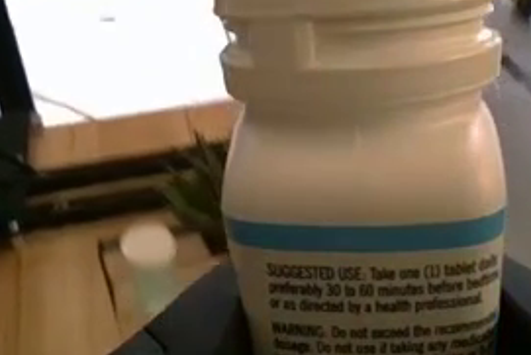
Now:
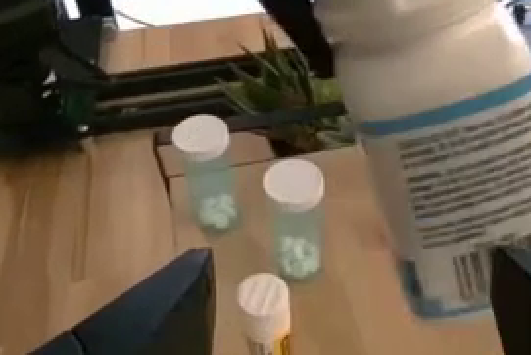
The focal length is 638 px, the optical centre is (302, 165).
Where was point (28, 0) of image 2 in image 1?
out of view
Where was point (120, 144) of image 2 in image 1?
[51, 240]
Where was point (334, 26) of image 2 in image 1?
moved
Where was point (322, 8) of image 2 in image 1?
moved
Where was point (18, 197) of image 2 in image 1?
out of view
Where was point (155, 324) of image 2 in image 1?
on the gripper
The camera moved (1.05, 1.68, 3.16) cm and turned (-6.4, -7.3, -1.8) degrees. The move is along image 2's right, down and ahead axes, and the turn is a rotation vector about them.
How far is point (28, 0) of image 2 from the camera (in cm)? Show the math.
Same point in image 1: out of view, so can't triangulate
Estimated depth: about 52.8 cm
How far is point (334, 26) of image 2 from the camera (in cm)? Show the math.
Same point in image 1: it moved, so can't triangulate
Estimated depth: about 11.6 cm
